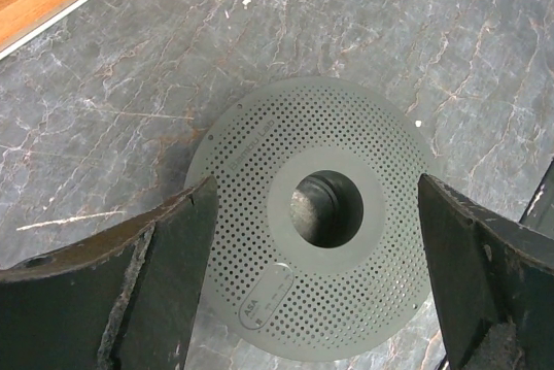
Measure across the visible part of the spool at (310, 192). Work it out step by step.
True span: about 19.6 cm
Edge pixels: (310, 77), (310, 361)
Span in pixels = 361 - 77 = 284 px
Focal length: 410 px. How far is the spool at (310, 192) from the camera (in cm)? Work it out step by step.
Distance = focal length * true span / span in pixels = 410 * 19.6 / 284 = 28.3 cm
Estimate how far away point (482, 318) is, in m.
0.09
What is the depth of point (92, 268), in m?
0.07
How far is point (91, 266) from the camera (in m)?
0.07
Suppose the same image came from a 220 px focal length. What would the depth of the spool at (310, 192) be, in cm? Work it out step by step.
Distance = focal length * true span / span in pixels = 220 * 19.6 / 284 = 15.2 cm
